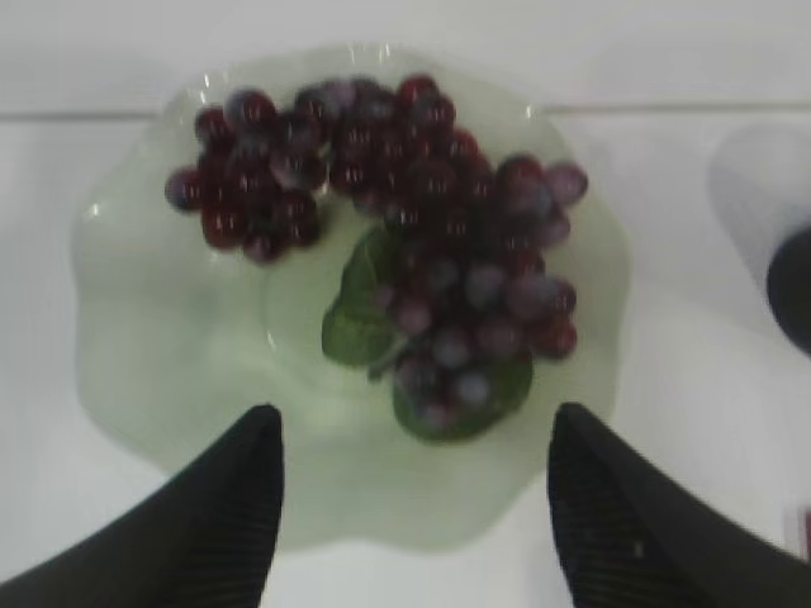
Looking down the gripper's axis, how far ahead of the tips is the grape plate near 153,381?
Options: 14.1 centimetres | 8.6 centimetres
14.1 centimetres
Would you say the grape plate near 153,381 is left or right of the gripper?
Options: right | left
left
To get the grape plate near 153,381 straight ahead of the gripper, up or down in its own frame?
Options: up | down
down
